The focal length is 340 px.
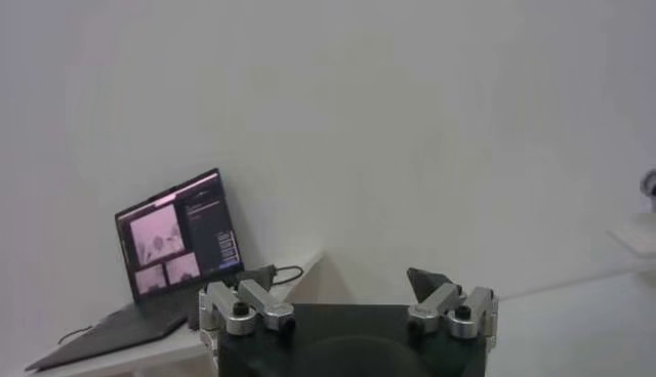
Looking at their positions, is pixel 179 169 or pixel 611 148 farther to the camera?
pixel 179 169

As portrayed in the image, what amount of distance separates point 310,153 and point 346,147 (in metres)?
0.088

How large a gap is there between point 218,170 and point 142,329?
38.2 centimetres

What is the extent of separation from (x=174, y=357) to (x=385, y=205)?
1.514 feet

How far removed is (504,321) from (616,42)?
19.49 inches

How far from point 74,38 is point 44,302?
2.861ft

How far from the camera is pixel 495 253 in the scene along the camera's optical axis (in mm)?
641

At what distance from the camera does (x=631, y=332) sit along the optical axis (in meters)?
0.438

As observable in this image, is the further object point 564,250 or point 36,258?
point 36,258

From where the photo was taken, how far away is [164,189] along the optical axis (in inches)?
36.70

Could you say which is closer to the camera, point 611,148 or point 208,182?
point 611,148

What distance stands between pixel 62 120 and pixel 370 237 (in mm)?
1015

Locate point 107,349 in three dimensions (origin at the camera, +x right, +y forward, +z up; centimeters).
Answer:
(-37.7, 57.1, -26.6)

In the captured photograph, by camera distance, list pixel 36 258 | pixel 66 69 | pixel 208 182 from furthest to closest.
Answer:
1. pixel 36 258
2. pixel 66 69
3. pixel 208 182

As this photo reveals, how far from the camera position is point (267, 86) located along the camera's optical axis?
30.88 inches

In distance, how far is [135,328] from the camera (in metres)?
0.640

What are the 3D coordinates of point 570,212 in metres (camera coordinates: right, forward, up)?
(0.428, 0.592, -0.033)

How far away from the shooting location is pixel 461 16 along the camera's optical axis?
627 mm

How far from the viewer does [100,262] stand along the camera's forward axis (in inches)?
40.96

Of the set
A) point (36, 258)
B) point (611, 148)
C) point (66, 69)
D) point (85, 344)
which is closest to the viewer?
point (611, 148)

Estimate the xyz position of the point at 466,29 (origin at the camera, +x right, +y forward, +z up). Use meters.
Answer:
(0.259, 0.626, 0.307)

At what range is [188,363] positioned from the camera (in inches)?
35.03

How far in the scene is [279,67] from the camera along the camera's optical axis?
2.523ft
